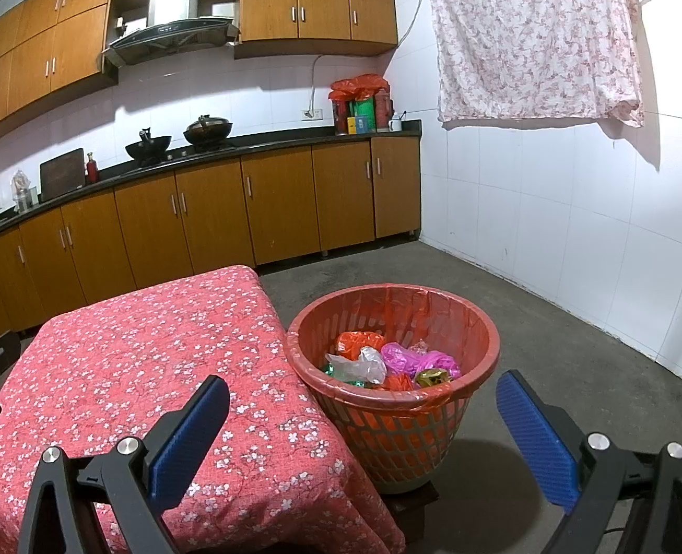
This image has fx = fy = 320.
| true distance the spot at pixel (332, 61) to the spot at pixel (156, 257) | 1.85 meters. |
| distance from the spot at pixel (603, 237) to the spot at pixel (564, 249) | 0.22 meters. |
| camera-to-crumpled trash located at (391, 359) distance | 0.44 meters. |
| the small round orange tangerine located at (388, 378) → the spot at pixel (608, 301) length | Not in the image. |
